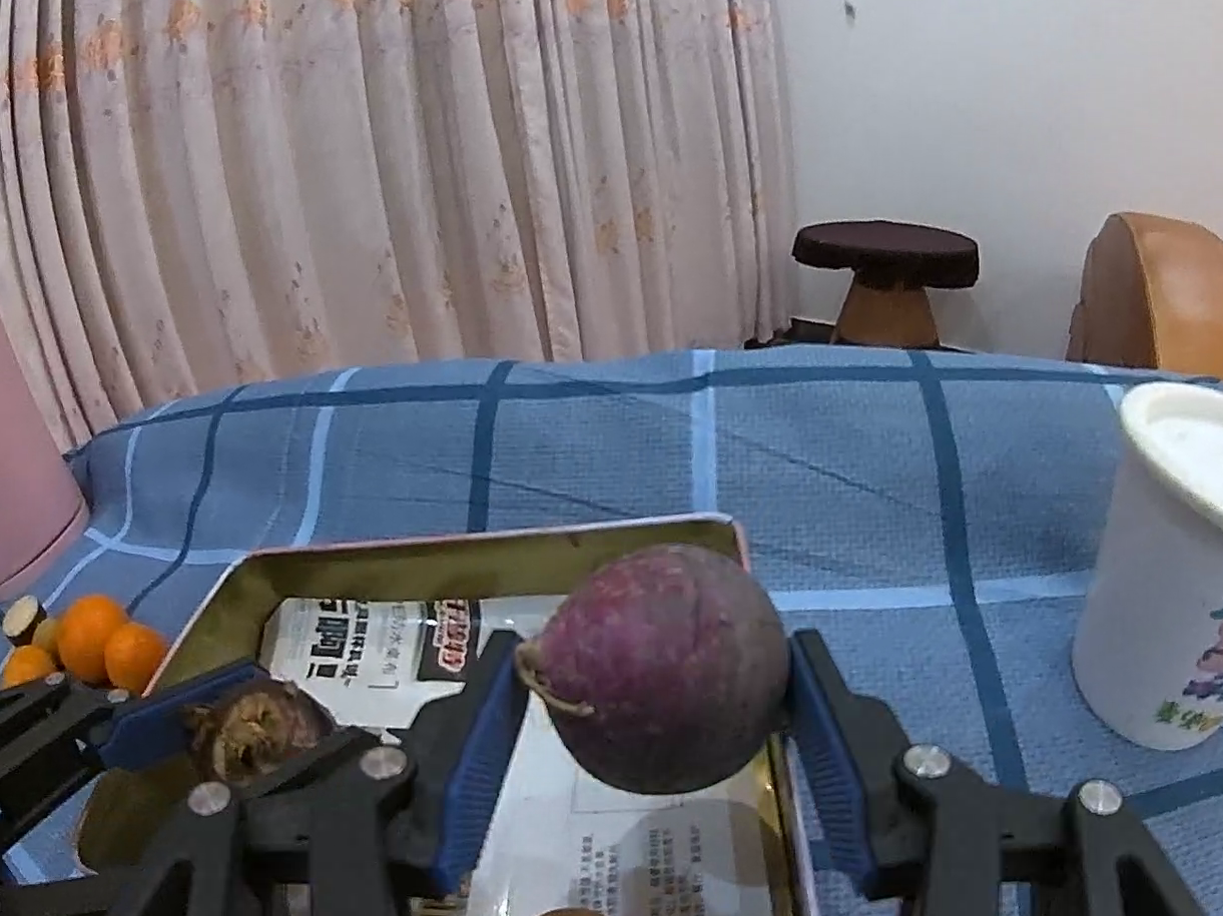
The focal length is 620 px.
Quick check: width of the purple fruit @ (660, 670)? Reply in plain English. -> The purple fruit @ (660, 670): about 4.4 cm.
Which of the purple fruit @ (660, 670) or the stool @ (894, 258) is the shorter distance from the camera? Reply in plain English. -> The purple fruit.
